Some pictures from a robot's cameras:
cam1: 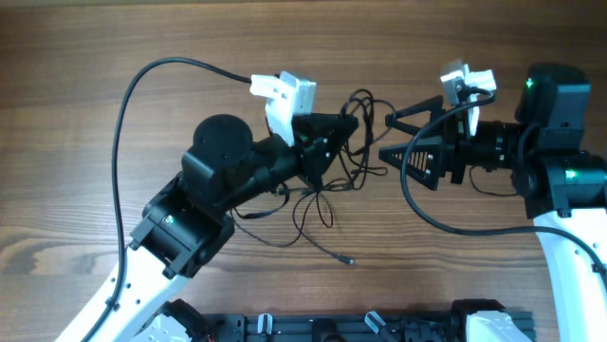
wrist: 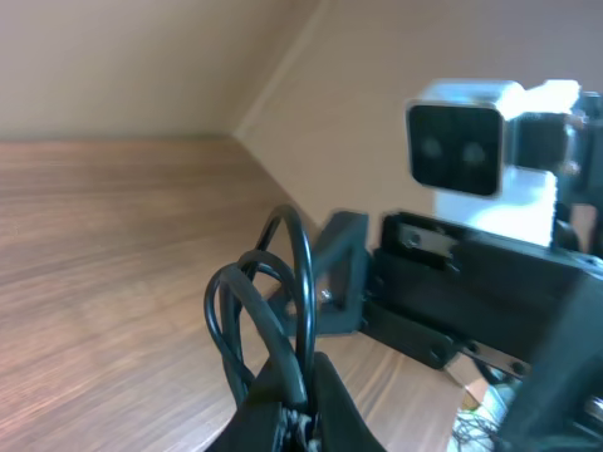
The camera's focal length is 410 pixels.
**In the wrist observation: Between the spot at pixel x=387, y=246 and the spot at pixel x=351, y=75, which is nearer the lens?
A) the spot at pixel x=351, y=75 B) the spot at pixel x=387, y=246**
B

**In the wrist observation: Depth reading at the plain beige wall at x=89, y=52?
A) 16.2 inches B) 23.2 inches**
B

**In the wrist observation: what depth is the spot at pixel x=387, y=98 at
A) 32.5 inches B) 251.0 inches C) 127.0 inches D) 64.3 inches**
A

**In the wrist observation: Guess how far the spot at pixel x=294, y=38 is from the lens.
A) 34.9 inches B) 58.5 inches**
A

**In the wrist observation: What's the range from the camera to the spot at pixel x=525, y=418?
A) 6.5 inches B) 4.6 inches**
B

